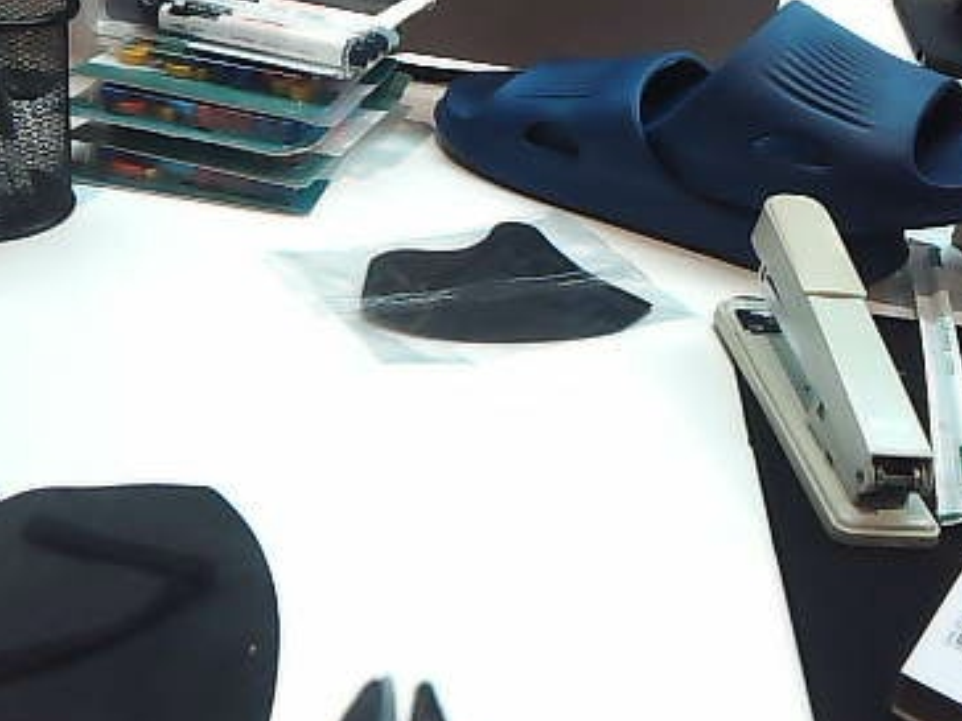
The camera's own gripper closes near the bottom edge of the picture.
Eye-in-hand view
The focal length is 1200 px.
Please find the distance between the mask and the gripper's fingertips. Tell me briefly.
25.1 cm away.
